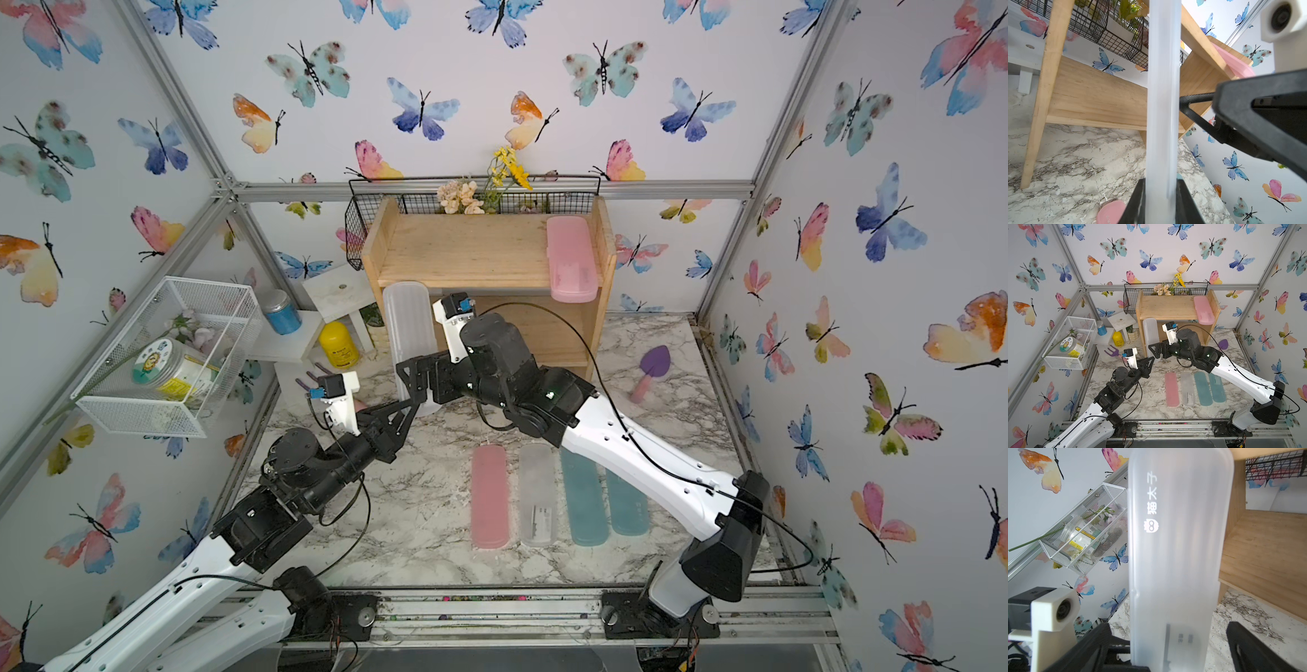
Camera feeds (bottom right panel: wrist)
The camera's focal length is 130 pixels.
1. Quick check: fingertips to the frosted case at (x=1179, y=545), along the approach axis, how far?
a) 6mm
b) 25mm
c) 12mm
b) 25mm
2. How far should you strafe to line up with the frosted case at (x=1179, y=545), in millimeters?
right by 10mm
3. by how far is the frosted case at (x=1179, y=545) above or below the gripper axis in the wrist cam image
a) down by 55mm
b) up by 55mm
b) up by 55mm
